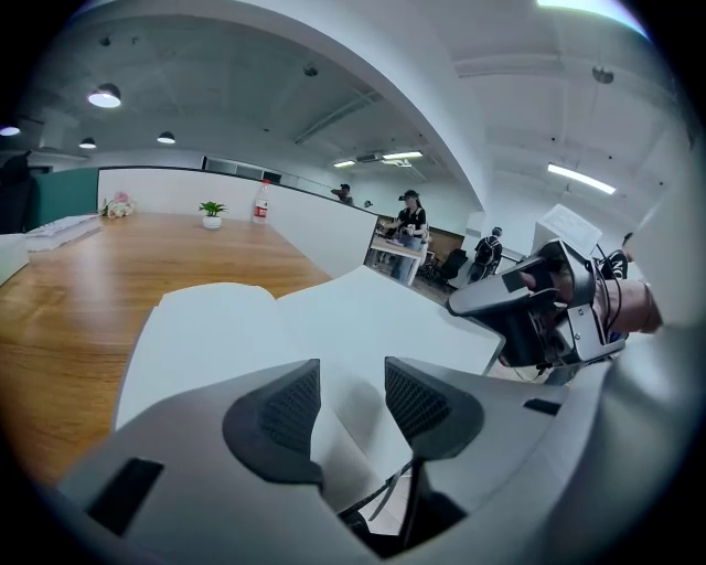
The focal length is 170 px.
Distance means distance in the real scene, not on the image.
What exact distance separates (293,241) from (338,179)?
5.602 meters

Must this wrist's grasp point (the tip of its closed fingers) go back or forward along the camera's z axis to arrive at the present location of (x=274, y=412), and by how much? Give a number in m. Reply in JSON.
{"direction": "back", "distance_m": 0.059}

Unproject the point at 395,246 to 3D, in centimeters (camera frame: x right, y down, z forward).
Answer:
(51.9, -37.8, 189.7)

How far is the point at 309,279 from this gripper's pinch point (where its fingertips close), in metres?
0.225

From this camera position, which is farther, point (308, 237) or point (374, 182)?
point (374, 182)

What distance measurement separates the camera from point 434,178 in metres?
4.081

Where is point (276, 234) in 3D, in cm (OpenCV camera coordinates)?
(-30.1, -17.8, 62.6)

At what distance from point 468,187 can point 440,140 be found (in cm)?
137.2

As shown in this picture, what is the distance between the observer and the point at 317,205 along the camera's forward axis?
0.941 meters

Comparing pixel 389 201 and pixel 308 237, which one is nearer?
pixel 308 237

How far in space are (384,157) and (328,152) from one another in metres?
2.323

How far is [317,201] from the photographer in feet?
3.041

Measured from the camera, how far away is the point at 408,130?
2.813 m

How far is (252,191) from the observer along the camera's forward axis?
70.0 cm

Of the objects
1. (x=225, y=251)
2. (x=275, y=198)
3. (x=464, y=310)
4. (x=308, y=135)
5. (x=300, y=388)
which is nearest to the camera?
(x=300, y=388)

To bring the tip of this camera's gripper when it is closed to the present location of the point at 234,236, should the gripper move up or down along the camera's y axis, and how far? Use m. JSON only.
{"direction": "up", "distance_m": 0.180}

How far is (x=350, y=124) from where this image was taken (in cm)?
319.5

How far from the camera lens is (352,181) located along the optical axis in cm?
555.3

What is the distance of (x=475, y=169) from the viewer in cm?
217.4

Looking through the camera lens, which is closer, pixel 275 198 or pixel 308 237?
pixel 275 198

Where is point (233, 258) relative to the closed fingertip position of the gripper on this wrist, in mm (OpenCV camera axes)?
(-244, -94, 183)

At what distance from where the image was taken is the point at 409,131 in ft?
9.283

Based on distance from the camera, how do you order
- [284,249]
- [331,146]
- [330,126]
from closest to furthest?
[284,249] → [330,126] → [331,146]

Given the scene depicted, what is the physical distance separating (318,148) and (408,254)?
5.406m

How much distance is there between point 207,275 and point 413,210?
230.8 cm

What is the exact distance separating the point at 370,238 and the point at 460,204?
12.976 ft

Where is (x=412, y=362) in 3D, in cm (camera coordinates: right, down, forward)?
(3.4, 4.7, 8.4)
